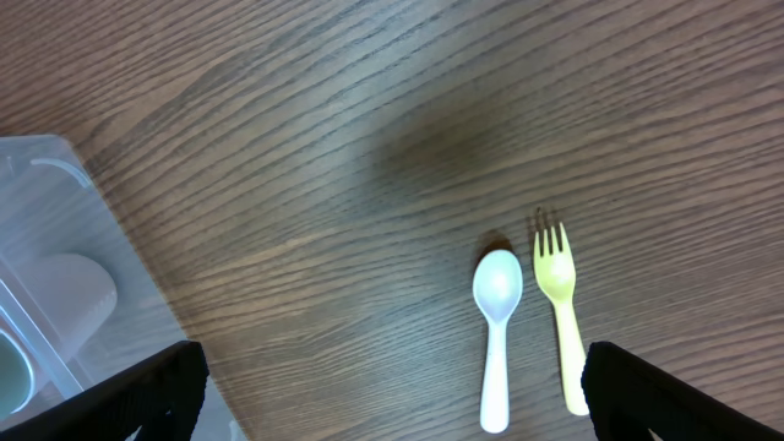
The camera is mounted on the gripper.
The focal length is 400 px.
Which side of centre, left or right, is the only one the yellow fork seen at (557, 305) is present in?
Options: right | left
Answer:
right
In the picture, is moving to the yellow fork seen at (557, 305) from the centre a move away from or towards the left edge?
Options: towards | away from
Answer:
away from
